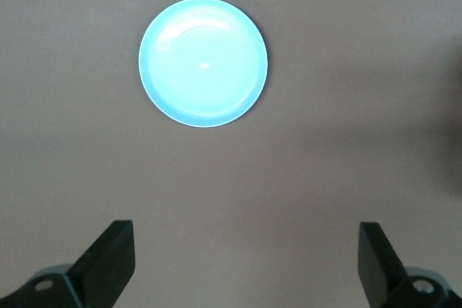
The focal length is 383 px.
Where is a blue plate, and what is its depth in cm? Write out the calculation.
Pixel: (202, 62)
Edges: (138, 63), (268, 63)
Span in pixels = 268 - 138 = 130 px
Physical span ≈ 18.8 cm
Depth = focal length · physical span / span in pixels = 383 · 18.8 / 130 = 55.4 cm
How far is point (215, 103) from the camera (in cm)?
56.8
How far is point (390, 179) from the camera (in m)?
0.589
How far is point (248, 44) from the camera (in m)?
0.552
